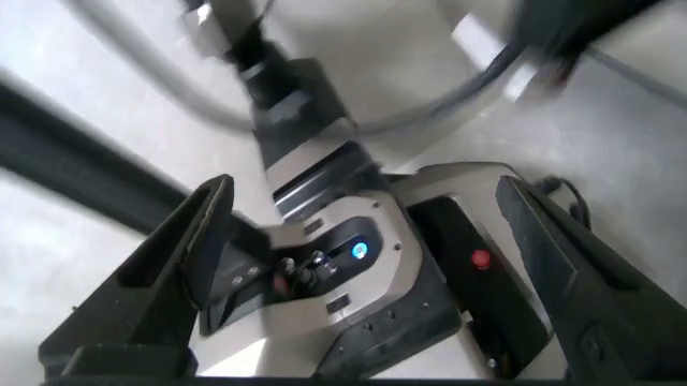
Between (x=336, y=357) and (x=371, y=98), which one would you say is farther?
(x=371, y=98)

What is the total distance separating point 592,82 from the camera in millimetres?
795

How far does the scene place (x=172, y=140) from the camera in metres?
0.760

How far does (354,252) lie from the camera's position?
0.466 m

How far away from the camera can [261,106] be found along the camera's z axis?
62.4cm

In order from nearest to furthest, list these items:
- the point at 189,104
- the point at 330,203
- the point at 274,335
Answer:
the point at 274,335, the point at 330,203, the point at 189,104

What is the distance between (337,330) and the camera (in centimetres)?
42.2

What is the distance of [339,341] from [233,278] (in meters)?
0.146

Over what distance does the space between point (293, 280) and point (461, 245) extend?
1.137 ft

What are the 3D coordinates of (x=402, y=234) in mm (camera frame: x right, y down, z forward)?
(75, 54, 442)

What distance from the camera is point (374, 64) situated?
2.547 ft

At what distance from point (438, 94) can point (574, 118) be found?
30.4cm

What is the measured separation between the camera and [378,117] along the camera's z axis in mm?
881

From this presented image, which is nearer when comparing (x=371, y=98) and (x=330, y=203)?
(x=330, y=203)

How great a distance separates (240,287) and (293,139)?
25.4 centimetres

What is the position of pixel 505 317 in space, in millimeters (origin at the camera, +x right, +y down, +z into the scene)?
(263, 205, 569)

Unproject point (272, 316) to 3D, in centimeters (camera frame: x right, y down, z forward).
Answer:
(-7.7, 13.7, 38.4)

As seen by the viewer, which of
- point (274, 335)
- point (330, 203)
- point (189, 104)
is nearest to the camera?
point (274, 335)

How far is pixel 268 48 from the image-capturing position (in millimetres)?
575

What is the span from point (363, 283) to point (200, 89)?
0.519 m

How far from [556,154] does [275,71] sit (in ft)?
2.018

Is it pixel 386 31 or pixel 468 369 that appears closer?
pixel 468 369

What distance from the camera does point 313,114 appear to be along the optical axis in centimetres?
57.3
